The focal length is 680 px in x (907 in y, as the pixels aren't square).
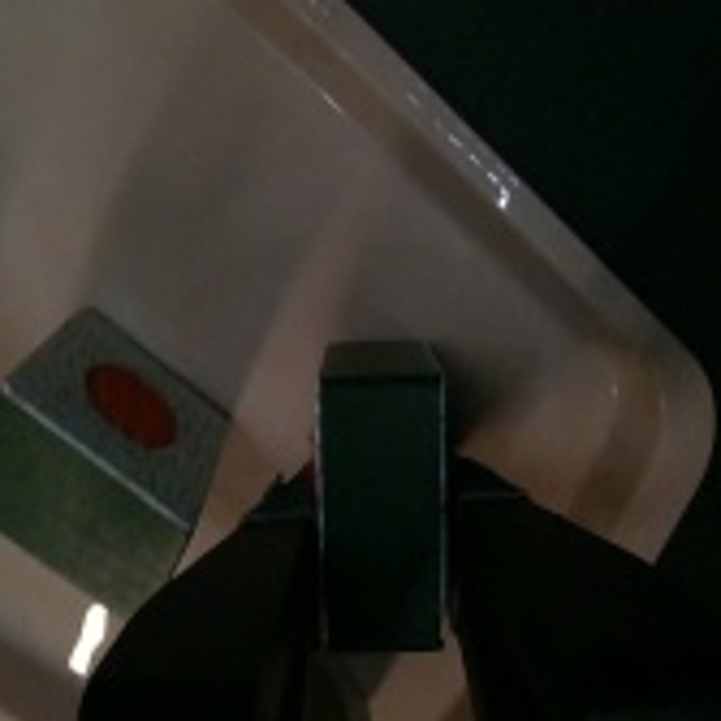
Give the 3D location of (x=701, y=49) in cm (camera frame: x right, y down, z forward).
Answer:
(6.8, -4.7, 13.9)

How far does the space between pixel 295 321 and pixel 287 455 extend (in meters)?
0.024

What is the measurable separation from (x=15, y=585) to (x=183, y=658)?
0.111 m

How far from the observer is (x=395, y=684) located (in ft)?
0.569

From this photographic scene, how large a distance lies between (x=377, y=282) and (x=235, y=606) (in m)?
0.074

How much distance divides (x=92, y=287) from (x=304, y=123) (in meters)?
0.053

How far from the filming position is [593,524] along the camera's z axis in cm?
15.7

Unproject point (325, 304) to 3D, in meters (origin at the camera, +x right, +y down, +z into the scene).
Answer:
(-0.008, -0.009, 0.148)

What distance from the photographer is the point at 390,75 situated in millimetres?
129

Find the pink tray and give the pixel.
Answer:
(546, 269)

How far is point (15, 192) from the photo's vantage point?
0.140 meters

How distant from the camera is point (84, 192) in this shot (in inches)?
5.54

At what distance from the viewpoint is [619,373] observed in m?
0.153

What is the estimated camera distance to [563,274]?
0.139 m

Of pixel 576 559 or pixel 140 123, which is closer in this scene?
pixel 576 559

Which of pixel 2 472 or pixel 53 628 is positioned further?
pixel 53 628

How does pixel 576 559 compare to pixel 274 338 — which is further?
pixel 274 338

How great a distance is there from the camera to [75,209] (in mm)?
142
